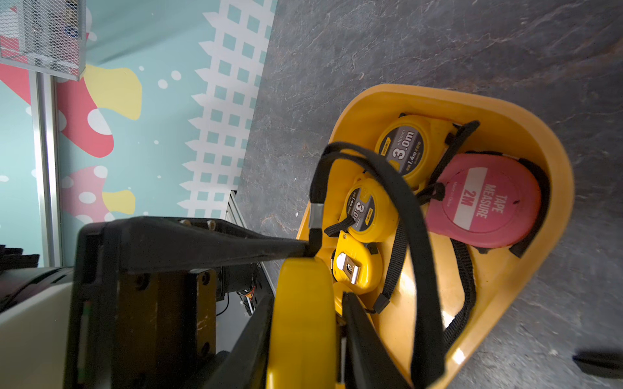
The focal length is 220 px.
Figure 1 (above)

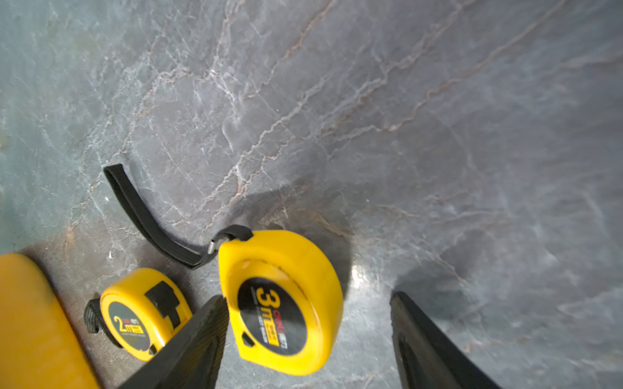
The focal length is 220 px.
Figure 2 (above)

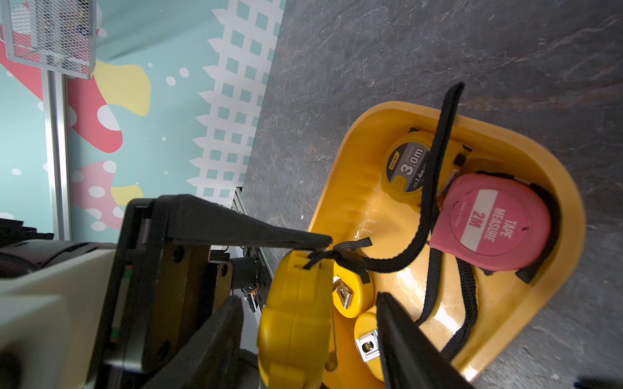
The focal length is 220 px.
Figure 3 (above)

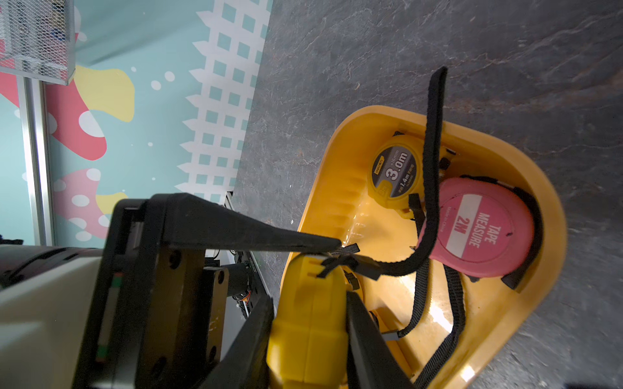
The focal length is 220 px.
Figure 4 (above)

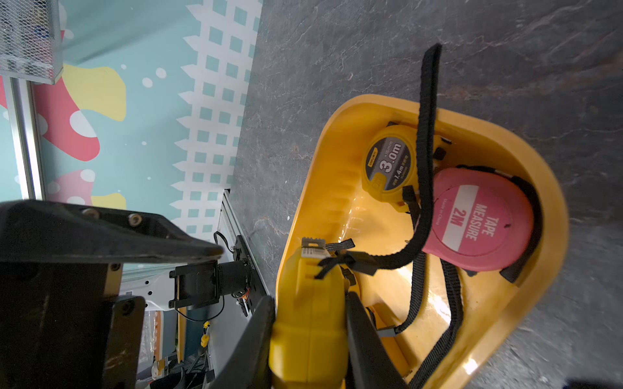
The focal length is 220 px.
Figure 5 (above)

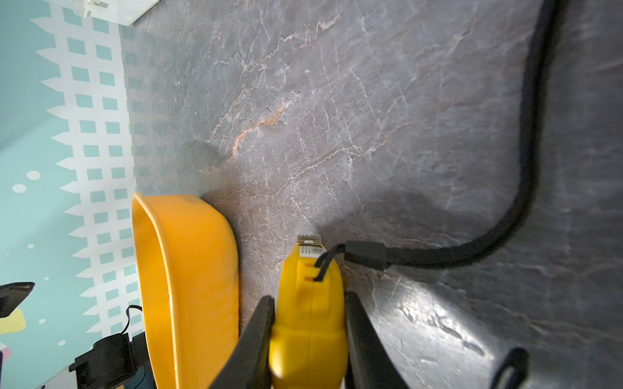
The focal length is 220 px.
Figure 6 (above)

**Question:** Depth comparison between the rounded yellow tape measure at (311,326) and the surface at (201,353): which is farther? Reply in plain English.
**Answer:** The surface at (201,353) lies farther out.

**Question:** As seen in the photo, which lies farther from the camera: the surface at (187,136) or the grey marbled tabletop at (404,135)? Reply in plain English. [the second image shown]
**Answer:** The surface at (187,136).

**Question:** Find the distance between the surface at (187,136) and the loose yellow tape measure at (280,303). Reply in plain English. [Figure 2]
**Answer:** I'd say 9.5 centimetres.

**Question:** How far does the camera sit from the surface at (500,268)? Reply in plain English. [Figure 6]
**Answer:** I'd estimate 7.9 centimetres.

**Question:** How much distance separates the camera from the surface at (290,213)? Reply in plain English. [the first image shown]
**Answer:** Looks like 40.2 centimetres.

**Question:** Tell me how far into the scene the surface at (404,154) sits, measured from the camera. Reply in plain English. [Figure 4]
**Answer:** Roughly 17.8 centimetres from the viewpoint.

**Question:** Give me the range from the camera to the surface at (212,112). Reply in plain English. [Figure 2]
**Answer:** Roughly 11.1 centimetres.

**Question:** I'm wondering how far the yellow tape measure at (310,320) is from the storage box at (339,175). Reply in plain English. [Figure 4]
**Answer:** About 16.1 centimetres.

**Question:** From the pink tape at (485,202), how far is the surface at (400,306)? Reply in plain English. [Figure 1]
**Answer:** Roughly 12.1 centimetres in a straight line.

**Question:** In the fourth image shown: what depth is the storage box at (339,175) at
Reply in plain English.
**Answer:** I'd say 22.5 centimetres.

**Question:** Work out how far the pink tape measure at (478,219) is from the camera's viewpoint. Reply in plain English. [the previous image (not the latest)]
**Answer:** About 13.4 centimetres.

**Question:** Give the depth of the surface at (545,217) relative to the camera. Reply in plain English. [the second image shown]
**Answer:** 7.4 centimetres from the camera.

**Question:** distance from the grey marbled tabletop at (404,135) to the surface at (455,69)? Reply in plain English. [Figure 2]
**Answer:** Best guess: 2.4 centimetres.

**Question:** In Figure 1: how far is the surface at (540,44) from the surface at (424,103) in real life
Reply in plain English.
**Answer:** Roughly 8.4 centimetres.

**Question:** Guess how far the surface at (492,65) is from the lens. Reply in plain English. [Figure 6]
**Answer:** That's 7.5 centimetres.

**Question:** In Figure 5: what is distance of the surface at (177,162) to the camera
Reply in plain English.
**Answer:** Roughly 61.6 centimetres from the viewpoint.

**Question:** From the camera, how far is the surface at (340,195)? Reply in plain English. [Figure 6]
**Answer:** 12.6 centimetres.

